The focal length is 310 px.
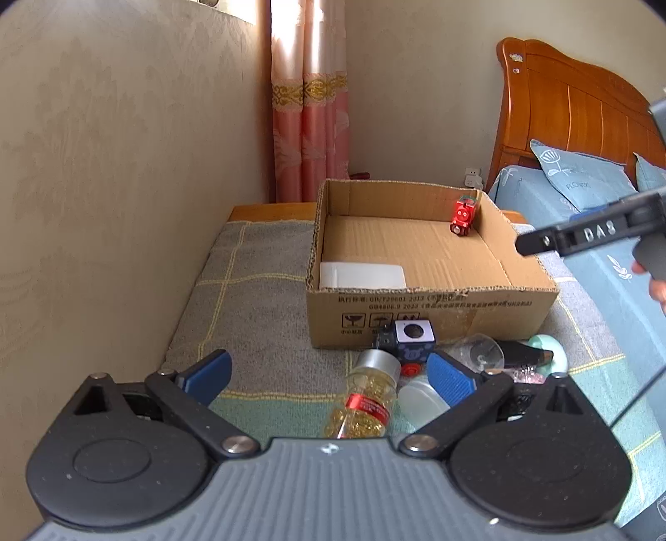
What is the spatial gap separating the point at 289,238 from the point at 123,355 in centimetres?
28.3

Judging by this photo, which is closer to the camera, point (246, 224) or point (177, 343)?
point (177, 343)

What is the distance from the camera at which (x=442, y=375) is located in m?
0.118

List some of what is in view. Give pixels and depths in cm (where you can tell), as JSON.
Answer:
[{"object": "red toy train", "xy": [462, 217], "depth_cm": 42.1}, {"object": "white bottle", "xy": [421, 399], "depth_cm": 21.5}, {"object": "open cardboard box", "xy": [433, 308], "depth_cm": 26.1}, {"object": "clear glass", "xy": [478, 352]}, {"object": "white plastic container", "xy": [361, 275], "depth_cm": 29.8}, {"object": "dark cube toy", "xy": [410, 339], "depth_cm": 25.0}]

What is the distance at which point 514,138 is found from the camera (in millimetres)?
1078

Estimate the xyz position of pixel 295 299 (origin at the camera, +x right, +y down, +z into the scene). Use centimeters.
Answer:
(-3.9, 2.2, 34.8)

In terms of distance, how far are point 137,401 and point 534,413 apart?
117 millimetres

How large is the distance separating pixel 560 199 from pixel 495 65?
697 mm

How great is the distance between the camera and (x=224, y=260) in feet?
1.322

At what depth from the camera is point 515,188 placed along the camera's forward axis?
1056 millimetres

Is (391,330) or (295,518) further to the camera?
(391,330)

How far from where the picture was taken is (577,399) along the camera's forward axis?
0.066m

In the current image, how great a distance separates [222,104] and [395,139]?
3.515 ft

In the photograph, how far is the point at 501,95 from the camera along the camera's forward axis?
110.6 cm

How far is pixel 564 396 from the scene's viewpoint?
0.072 m

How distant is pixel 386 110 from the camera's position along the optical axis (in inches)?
47.93

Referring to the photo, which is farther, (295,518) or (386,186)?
(386,186)

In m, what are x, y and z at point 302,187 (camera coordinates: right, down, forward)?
(-0.069, -0.234, 0.763)
